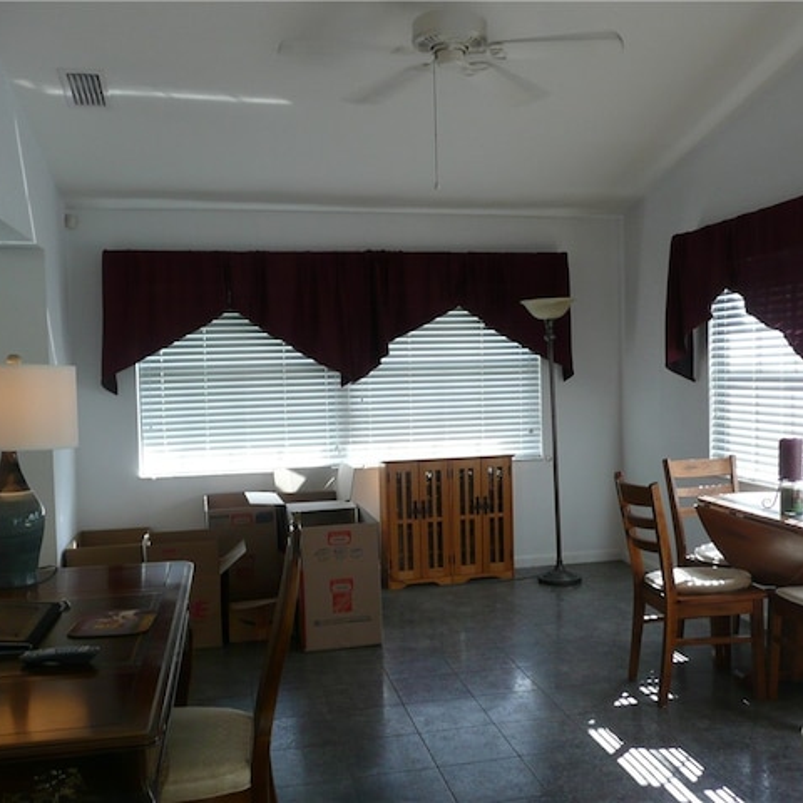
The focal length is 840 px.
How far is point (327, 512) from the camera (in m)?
4.55
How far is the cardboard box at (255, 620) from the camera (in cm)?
434.8
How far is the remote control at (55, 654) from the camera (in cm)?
186.3
